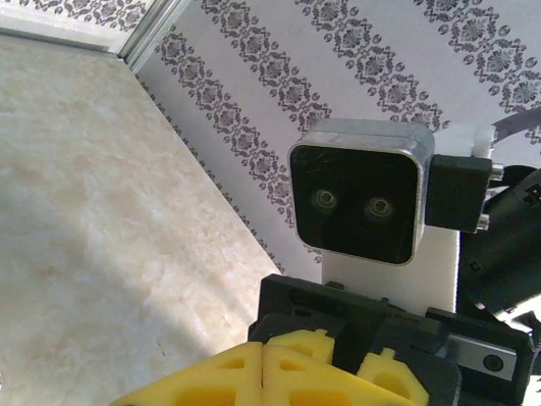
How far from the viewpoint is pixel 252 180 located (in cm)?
80.1

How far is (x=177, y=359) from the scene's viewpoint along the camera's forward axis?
46.0 cm

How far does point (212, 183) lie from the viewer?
0.757m

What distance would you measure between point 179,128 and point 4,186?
0.446 m

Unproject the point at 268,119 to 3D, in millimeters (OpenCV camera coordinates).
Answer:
(-4, -156, 766)

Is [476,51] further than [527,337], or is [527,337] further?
[476,51]

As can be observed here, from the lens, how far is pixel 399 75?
26.06 inches

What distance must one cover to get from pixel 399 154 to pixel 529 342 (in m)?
0.078

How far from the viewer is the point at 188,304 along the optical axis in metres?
0.525

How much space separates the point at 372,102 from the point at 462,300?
531mm

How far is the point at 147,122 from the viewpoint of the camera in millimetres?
716

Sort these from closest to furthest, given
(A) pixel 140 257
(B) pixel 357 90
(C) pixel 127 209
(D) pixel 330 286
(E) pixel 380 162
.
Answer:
(E) pixel 380 162 < (D) pixel 330 286 < (A) pixel 140 257 < (C) pixel 127 209 < (B) pixel 357 90

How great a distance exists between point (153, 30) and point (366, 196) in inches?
31.31

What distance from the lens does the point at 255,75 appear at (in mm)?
760

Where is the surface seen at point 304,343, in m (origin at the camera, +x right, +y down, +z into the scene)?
(0.011, 0.045, 0.126)

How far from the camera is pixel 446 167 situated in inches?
4.66

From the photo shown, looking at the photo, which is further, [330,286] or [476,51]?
[476,51]

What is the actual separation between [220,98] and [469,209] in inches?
28.47

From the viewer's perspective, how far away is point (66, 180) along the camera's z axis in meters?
0.501

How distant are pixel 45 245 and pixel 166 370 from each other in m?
0.192

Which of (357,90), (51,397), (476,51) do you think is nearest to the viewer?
(51,397)

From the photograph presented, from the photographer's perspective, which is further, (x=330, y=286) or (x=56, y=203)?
(x=56, y=203)

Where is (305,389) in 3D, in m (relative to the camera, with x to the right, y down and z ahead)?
(0.006, 0.033, 0.070)
